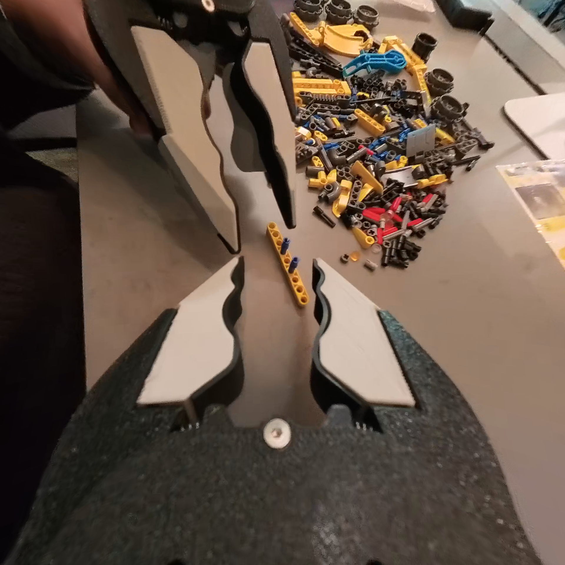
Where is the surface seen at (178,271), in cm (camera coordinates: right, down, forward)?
(-7.5, -0.8, 17.1)

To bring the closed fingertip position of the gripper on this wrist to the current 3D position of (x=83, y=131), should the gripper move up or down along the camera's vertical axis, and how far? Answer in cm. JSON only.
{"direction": "up", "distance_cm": 11.5}

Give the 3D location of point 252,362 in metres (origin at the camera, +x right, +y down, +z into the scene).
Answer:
(-0.020, 0.052, 0.156)

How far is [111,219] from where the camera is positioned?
0.178 m

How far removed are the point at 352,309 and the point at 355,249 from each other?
118 mm

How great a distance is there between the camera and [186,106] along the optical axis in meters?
0.112

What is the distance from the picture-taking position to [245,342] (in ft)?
0.523

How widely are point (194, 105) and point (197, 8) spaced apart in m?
0.042

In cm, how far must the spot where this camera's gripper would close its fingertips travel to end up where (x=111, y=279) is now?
11.8

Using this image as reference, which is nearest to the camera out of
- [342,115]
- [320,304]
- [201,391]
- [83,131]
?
[201,391]

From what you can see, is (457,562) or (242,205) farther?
(242,205)

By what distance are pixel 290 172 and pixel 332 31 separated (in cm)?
29.8

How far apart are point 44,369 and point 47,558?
129 millimetres

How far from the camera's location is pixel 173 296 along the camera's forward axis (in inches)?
6.44

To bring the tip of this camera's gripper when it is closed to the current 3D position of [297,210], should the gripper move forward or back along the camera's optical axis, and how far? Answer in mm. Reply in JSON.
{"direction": "forward", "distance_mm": 54}

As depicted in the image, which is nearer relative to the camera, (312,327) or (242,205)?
(312,327)

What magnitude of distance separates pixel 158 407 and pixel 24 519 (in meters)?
0.143

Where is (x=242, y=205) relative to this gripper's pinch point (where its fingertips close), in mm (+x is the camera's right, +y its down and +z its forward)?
(-33, -50, 47)

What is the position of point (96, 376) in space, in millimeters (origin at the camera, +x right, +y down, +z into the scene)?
(-110, 56, 140)

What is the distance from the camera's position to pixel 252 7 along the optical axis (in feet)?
0.412

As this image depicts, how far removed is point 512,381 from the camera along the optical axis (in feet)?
0.574

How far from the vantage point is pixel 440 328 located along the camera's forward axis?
0.183m

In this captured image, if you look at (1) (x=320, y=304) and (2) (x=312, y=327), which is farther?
(2) (x=312, y=327)

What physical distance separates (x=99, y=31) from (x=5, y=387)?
16.0 cm

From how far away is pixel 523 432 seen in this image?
0.532ft

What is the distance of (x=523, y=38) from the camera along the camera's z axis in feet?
1.339

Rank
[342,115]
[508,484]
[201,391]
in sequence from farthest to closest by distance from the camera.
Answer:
[342,115] > [508,484] > [201,391]
